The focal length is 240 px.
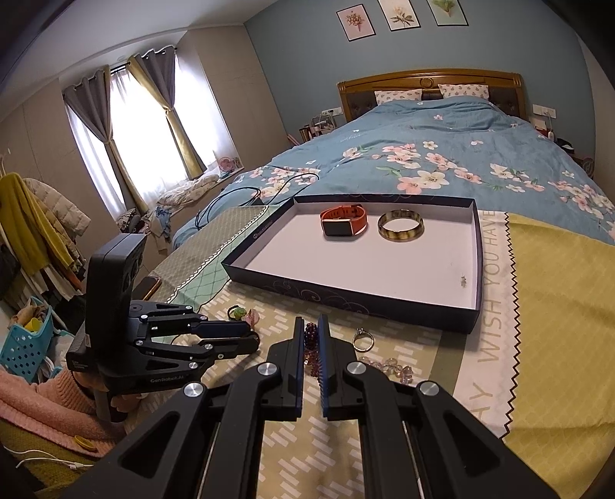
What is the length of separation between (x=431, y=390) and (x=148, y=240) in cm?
223.8

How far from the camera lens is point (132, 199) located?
176.5 cm

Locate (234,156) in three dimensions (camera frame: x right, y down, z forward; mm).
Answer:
(-825, -1215, 2328)

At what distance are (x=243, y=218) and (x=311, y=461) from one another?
45.5 cm

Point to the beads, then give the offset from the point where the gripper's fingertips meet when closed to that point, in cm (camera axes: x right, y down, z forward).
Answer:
(310,332), offset (0.0, 0.1, 0.0)

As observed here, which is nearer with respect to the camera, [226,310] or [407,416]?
[407,416]

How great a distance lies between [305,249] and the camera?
12.60 inches

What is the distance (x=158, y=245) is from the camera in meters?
1.824

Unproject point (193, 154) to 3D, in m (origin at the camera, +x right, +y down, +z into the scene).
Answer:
(-1.260, -1.217, 2.147)

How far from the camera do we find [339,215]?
352 millimetres

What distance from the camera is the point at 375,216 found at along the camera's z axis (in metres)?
0.332

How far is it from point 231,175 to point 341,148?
5.536ft

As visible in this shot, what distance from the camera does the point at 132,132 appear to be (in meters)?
1.586

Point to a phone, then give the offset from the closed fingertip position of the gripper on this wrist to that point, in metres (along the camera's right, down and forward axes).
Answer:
(148, 286), offset (-0.311, 0.003, 0.251)

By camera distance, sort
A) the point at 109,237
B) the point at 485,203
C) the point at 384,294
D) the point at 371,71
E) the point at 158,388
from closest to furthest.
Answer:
the point at 158,388 < the point at 384,294 < the point at 485,203 < the point at 109,237 < the point at 371,71

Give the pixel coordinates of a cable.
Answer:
(257, 190)

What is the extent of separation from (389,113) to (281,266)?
1805 millimetres

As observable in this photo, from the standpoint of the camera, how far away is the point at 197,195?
6.614ft

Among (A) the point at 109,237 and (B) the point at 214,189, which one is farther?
(B) the point at 214,189

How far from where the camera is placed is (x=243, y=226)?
44.9 centimetres

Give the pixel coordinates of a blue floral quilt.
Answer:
[442,154]
